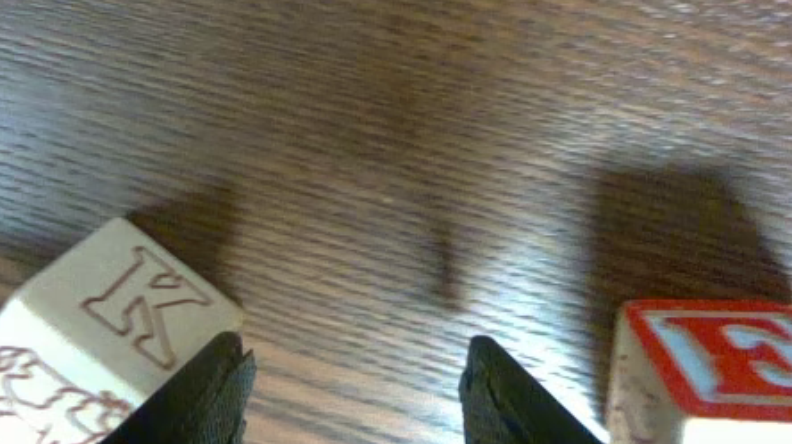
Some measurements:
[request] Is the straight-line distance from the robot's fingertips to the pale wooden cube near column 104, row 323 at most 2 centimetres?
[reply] No
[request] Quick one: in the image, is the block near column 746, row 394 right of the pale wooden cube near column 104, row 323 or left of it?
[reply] Right
